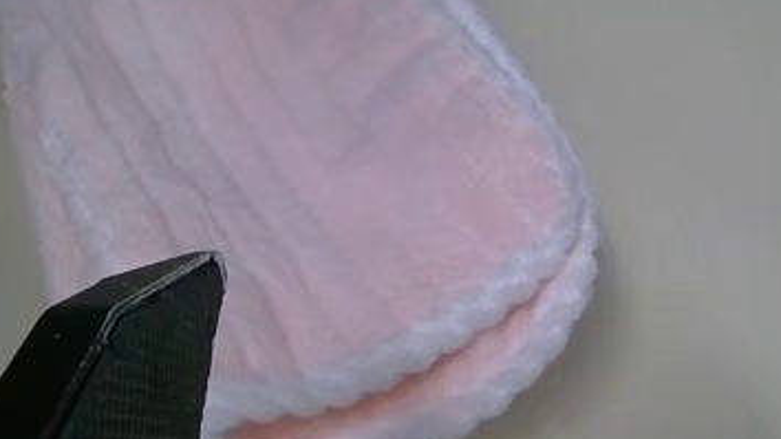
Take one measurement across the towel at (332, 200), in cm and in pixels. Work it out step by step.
Real span ~ 13.7 cm
Opposite edges: (44, 255), (575, 155)
Span in pixels = sqrt((575 - 44)**2 + (255 - 155)**2) = 540 px
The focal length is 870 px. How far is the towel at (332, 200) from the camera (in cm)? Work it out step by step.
Depth = focal length * real span / span in pixels = 870 * 13.7 / 540 = 22.1 cm
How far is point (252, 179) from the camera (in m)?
0.227
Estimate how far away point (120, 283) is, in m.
0.084
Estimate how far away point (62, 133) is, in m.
0.229
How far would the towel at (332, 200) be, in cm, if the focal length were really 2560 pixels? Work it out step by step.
Depth = focal length * real span / span in pixels = 2560 * 13.7 / 540 = 64.9 cm
